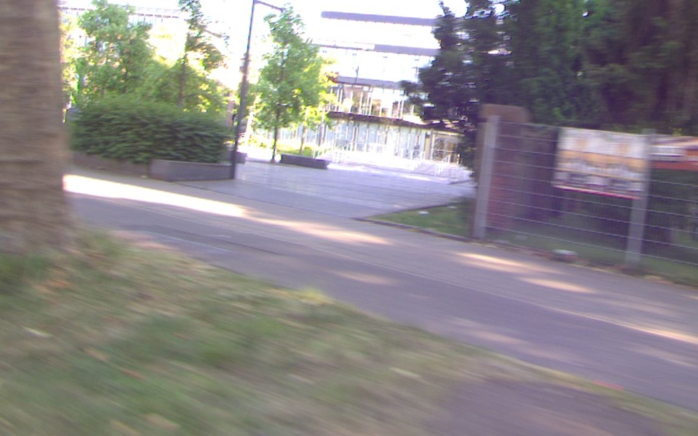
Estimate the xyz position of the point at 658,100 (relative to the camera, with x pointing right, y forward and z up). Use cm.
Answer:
(677, 1347, 246)

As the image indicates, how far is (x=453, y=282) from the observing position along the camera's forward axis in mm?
7128

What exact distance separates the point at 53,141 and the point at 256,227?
196 inches

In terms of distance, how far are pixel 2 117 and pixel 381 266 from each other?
4.05 m

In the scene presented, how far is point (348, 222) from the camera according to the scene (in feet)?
38.5

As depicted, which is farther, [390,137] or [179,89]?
[390,137]

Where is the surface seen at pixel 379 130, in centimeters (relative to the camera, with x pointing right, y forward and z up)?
(337, 7117, 909)

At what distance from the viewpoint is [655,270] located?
342 inches

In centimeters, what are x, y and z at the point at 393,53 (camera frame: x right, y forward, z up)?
(474, 6982, 1695)

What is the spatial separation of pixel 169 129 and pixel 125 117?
112 cm

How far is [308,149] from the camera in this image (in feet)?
209

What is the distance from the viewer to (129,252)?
671cm

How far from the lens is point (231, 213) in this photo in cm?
1125

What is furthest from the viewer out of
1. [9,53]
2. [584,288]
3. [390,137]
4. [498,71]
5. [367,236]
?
[390,137]

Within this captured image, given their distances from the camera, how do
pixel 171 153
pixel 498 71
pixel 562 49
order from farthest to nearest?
pixel 562 49
pixel 498 71
pixel 171 153

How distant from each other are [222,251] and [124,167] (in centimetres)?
923

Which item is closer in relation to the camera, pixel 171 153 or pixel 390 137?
pixel 171 153

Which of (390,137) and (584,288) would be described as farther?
(390,137)

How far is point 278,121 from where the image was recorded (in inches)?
1261

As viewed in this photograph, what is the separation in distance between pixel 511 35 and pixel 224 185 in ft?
26.0

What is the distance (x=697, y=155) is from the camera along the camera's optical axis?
8126 millimetres

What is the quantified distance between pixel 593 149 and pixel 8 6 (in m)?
7.20

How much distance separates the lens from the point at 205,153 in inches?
678
